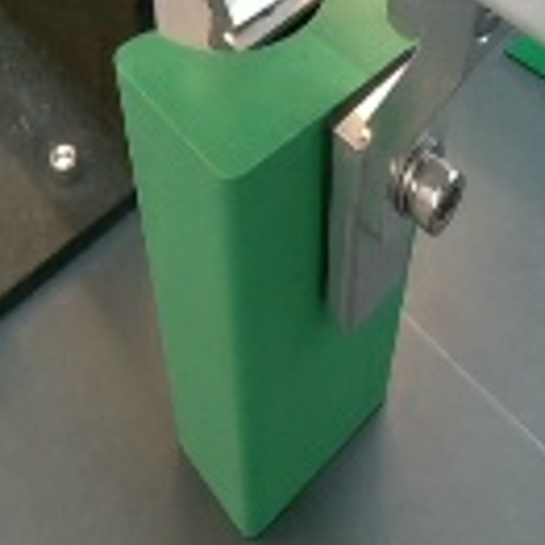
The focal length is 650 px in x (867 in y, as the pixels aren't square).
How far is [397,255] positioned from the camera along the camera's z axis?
157 mm

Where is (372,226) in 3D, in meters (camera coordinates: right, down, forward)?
(0.021, -0.007, 0.136)

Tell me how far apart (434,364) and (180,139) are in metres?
0.12

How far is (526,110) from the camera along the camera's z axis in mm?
278

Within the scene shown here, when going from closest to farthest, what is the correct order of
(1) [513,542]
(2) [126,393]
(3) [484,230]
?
1. (1) [513,542]
2. (2) [126,393]
3. (3) [484,230]

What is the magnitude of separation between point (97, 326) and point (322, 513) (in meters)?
0.09

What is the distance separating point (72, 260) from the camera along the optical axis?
0.23 meters

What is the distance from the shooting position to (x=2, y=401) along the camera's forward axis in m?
0.20

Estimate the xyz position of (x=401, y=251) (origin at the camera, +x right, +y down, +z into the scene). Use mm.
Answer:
(31, -4, 158)

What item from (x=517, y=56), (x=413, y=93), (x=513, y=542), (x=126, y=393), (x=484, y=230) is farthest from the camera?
(x=517, y=56)

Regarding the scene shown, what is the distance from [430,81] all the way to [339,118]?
1.8cm

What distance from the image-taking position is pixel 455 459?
19.4cm

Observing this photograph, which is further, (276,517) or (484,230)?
(484,230)

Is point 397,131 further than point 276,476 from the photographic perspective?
No

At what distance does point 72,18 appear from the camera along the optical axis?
0.813 ft

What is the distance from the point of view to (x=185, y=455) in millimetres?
194

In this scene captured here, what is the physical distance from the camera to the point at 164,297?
163mm

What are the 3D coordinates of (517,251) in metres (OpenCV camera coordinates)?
(0.090, -0.005, 0.237)

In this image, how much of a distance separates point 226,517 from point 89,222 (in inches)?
3.80

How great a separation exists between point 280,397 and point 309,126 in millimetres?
61

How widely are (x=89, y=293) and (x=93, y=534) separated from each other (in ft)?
0.22

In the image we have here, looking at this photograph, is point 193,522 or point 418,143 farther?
point 193,522

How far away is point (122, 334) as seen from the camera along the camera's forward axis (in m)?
0.22
